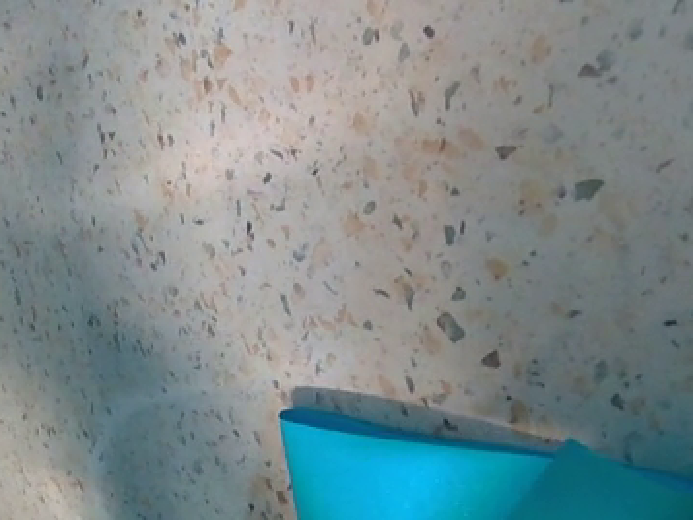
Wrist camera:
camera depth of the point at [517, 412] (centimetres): 9.6
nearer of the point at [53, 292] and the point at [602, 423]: point at [602, 423]
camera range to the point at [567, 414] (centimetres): 9.1
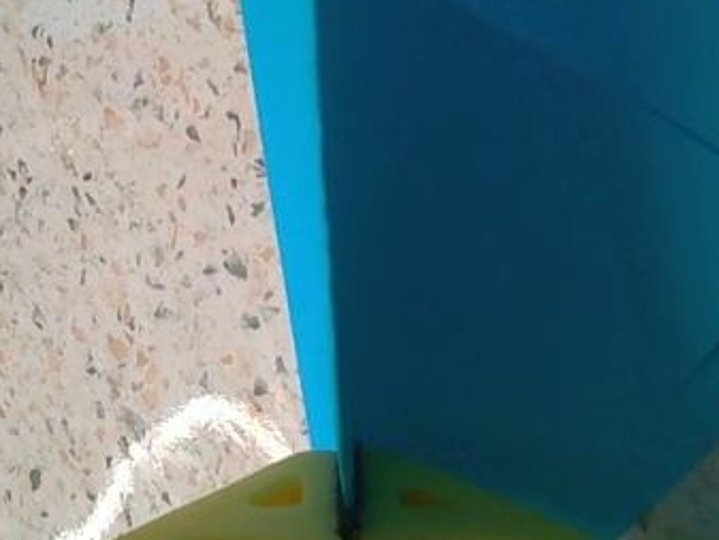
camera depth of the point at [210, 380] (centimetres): 12.9
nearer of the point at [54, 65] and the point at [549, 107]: point at [549, 107]
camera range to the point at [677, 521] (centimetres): 9.0
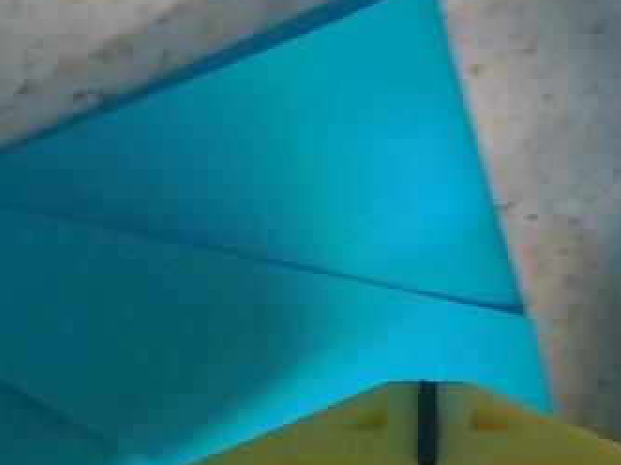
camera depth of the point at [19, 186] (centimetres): 8.7
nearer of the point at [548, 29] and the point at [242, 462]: point at [242, 462]
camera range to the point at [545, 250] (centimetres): 14.2
